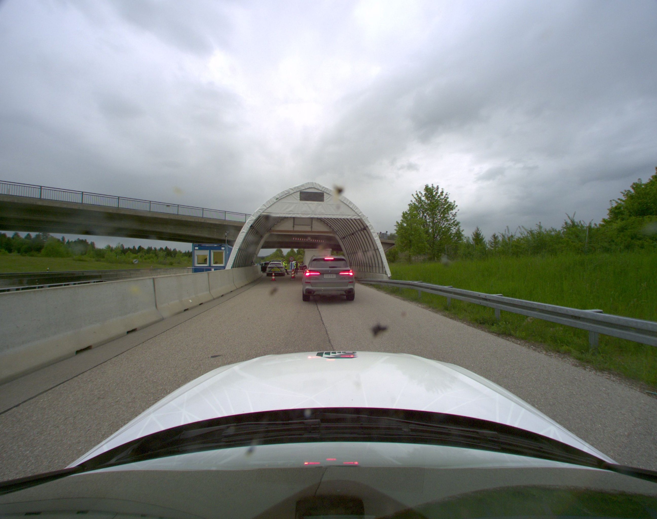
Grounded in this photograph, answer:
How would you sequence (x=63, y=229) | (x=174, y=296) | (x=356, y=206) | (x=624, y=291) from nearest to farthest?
(x=624, y=291) → (x=174, y=296) → (x=356, y=206) → (x=63, y=229)

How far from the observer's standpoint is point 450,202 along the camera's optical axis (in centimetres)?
3094

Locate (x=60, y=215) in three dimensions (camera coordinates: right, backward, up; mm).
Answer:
(-25766, -23278, 4013)

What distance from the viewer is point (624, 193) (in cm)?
1370

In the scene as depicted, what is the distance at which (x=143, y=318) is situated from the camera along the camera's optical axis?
6014mm

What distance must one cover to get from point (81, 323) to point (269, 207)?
12.0 m

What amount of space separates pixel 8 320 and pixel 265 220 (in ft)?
57.2

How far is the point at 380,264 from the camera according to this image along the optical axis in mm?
18206

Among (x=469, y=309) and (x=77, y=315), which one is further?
(x=469, y=309)

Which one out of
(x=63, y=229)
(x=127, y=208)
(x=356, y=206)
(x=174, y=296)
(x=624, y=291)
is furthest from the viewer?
(x=63, y=229)

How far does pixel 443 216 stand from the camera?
99.2ft

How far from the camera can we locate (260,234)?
74.5ft

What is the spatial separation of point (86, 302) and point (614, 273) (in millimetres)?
12084

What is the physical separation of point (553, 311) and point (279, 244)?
131ft

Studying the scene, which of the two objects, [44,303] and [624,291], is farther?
[624,291]

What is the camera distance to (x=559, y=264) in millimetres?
8144

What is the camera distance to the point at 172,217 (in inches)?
1055

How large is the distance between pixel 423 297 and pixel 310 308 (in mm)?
4610

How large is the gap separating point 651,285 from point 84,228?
41.9 metres

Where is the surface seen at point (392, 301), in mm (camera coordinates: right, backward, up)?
(2205, -9106, -1577)

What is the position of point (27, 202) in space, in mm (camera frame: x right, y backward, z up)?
(-25718, -20708, 4639)

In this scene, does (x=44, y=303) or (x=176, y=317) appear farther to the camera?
(x=176, y=317)

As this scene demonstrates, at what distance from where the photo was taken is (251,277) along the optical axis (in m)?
19.0
